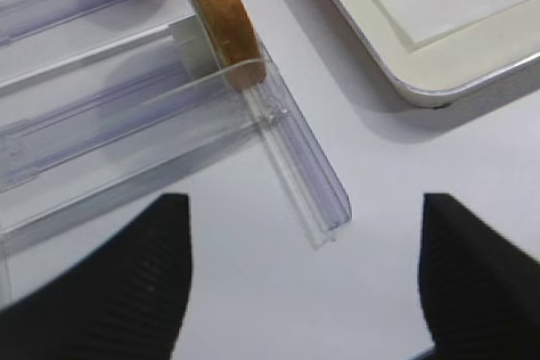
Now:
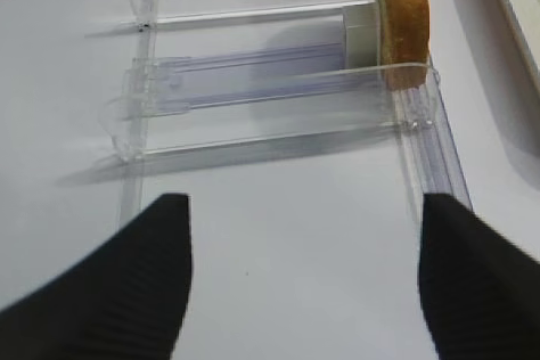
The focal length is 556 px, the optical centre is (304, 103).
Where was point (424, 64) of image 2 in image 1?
[258, 58]
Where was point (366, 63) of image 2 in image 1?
[207, 72]
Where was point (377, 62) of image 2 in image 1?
[218, 68]
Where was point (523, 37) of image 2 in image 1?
[345, 8]
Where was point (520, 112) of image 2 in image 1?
[361, 77]
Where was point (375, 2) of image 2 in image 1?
[196, 13]
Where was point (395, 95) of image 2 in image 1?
[247, 94]
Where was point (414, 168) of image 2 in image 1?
[281, 158]
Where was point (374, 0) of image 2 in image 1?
[194, 11]
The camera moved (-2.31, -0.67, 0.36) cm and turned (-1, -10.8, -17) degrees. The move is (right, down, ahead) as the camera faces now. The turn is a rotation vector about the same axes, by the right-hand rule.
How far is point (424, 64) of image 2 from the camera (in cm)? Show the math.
Match in image 1: (258, 58)
Lens distortion: small
Without the rotation = (258, 58) rotated by (1, 10.8, 17) degrees = (378, 52)
Shift in x = 378 - 424 = -46 px
Pixels from centre = 378 - 304 = 74 px
Depth = (focal length * move right - pixels from centre * move ahead) / shift = (556 * (-2.31) - 74 * 0.36) / (-46) = (-1284.36 - 26.64) / (-46) = -1311 / (-46) = 28.5 cm
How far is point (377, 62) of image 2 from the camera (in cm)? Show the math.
Match in image 1: (218, 68)
Lens distortion: small
Without the rotation = (218, 68) rotated by (1, 10.8, 17) degrees = (337, 51)
Shift in x = 337 - 377 = -40 px
Pixels from centre = 337 - 304 = 33 px
Depth = (focal length * move right - pixels from centre * move ahead) / shift = (556 * (-2.31) - 33 * 0.36) / (-40) = (-1284.36 - 11.88) / (-40) = -1296.24 / (-40) = 32.4 cm
